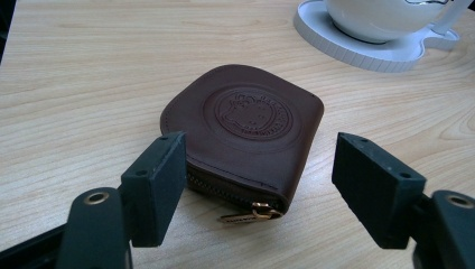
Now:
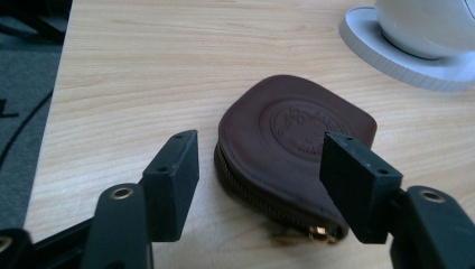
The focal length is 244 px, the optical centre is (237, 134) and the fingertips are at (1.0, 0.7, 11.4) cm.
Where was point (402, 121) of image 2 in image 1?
[353, 101]
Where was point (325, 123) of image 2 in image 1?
[270, 105]
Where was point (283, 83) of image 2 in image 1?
[231, 72]
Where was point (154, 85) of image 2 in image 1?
[103, 85]
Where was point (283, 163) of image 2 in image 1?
[225, 145]
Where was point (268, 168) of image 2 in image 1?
[210, 151]
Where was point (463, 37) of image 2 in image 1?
[405, 21]
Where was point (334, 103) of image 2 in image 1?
[281, 87]
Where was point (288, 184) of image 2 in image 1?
[230, 164]
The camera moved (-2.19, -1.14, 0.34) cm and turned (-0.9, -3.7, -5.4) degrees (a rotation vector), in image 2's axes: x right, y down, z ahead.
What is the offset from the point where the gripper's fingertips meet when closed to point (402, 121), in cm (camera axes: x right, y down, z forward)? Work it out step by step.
Same point in image 1: (353, 101)
Lens distortion: small
With the camera's turn undone = (353, 101) rotated by (0.9, 3.7, 5.4) degrees = (376, 108)
Disparity in x = 376 - 402 = -26 px
Pixels from centre = 376 - 237 = 139 px
Depth = (focal length × move right - pixels from centre × move ahead) / disparity = (244 × (-2.19) - 139 × 0.34) / (-26) = (-534.36 - 47.26) / (-26) = -581.62 / (-26) = 22.4 cm
Right of the camera = (x - centre x) × depth / focal length = (402 - 237) × 22.4 / 244 = 15.1 cm
Down from the camera = (y - centre y) × depth / focal length = (121 - 134) × 22.4 / 244 = -1.2 cm
Offset = (right, down, depth) - fingertips = (15.1, -1.2, 22.4) - (1.0, 0.7, 11.4) = (14.1, -1.9, 11.0) cm
Between the fingers? no
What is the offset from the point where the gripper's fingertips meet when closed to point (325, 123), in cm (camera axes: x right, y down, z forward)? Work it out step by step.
Same point in image 1: (270, 105)
Lens distortion: small
With the camera's turn undone = (270, 105) rotated by (0.9, 3.7, 5.4) degrees = (289, 105)
Disparity in x = 289 - 325 = -36 px
Pixels from centre = 289 - 237 = 52 px
Depth = (focal length × move right - pixels from centre × move ahead) / disparity = (244 × (-2.19) - 52 × 0.34) / (-36) = (-534.36 - 17.68) / (-36) = -552.04 / (-36) = 15.3 cm
Right of the camera = (x - centre x) × depth / focal length = (325 - 237) × 15.3 / 244 = 5.5 cm
Down from the camera = (y - centre y) × depth / focal length = (123 - 134) × 15.3 / 244 = -0.7 cm
Offset = (right, down, depth) - fingertips = (5.5, -0.7, 15.3) - (1.0, 0.7, 11.4) = (4.5, -1.4, 3.9) cm
Between the fingers? no
